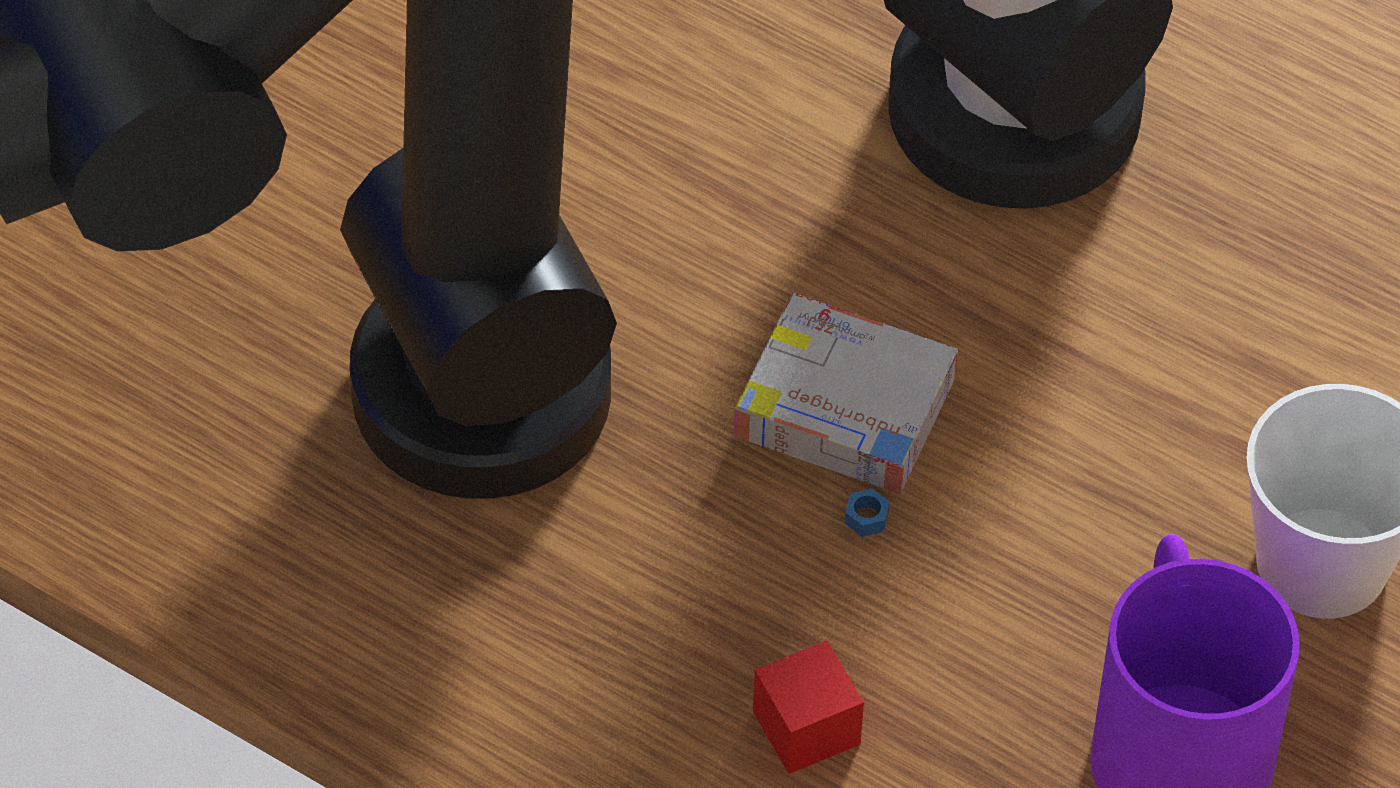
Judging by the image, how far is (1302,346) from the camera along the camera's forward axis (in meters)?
2.496

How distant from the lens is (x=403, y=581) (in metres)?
2.409

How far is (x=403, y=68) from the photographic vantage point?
258.8 centimetres

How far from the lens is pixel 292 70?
258.6 cm

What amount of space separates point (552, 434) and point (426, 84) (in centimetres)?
24.3

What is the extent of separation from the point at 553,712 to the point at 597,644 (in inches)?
1.69

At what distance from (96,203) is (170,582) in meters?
0.364

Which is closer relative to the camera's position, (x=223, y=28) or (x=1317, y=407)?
(x=223, y=28)

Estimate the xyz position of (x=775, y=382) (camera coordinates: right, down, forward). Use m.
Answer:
(0.037, -0.006, 2.447)

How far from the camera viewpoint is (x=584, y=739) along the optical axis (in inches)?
92.90

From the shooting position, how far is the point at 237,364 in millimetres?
2480

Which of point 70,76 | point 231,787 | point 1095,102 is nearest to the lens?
point 70,76

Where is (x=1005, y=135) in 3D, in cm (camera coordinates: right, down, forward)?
(15.3, -12.9, 252.5)

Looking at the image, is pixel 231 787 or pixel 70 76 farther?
pixel 231 787

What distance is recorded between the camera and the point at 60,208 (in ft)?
8.311

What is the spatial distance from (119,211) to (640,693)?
413mm

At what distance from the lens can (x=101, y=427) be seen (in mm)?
2457
